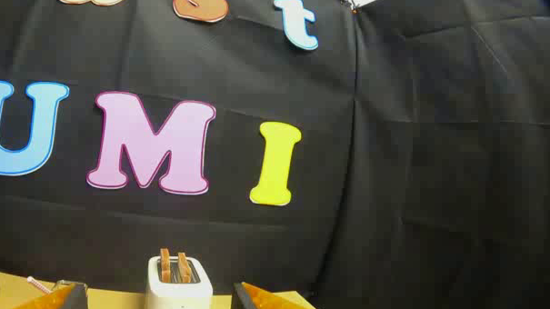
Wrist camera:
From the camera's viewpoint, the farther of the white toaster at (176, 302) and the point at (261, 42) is the point at (261, 42).
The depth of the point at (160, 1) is 832 mm.
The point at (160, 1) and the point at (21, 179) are 796 mm apart.
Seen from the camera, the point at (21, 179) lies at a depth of 588 mm.
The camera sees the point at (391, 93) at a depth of 1156 mm.
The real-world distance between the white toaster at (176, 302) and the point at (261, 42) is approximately 951 mm.
